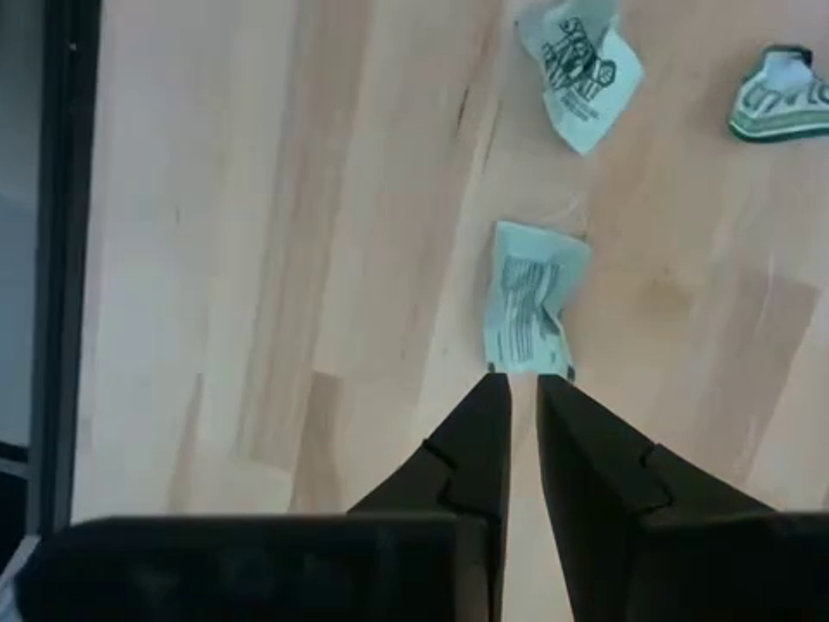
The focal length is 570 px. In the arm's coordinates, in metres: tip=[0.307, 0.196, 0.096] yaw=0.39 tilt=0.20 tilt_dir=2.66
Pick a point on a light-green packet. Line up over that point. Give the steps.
Light-green packet: at (539, 258)
Where the gripper would land: (544, 305)
Offset right in the image: about -0.002 m
Offset up in the image: about 0.016 m
Image right, in the arm's axes = (cos(yaw), sin(yaw)) = (cos(0.39), sin(0.39)) = (0.925, 0.380)
Image up, in the arm's axes = (-sin(yaw), cos(yaw)) = (-0.380, 0.925)
Move = offset right * image right + offset up * image up = -0.002 * (0.925, 0.380) + 0.016 * (-0.380, 0.925) = (-0.008, 0.014) m
New position = tip + move = (0.307, 0.196) + (-0.008, 0.014) = (0.299, 0.210) m
Distance to move = sqrt((-0.008)^2 + 0.014^2) = 0.016 m
Lined up before the move (within 0.02 m)? 0.016 < 0.02, so yes
